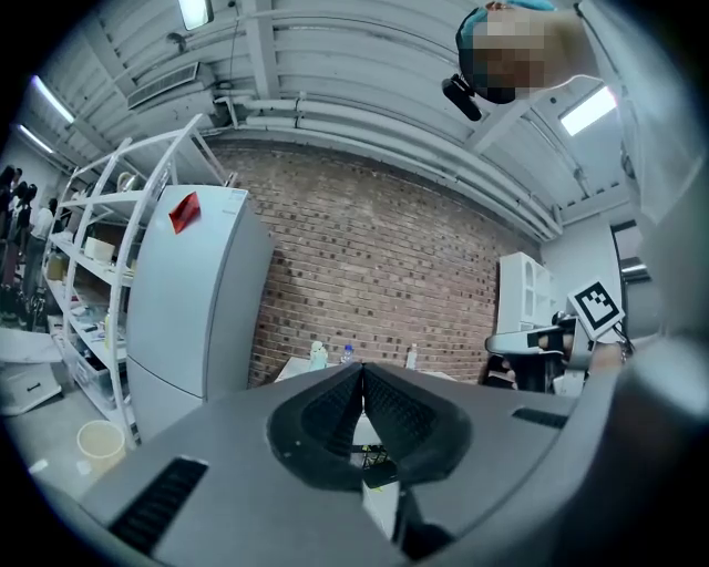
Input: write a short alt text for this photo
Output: a fisheye view from a gripper in a workshop-like room with a brick wall, a tall pale cabinet or fridge and white metal shelves.
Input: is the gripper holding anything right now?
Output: no, its dark jaws look closed with nothing held between them.
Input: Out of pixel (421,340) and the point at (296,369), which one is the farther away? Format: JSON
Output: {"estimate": "pixel (421,340)"}
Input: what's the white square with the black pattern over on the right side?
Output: a printed fiducial marker
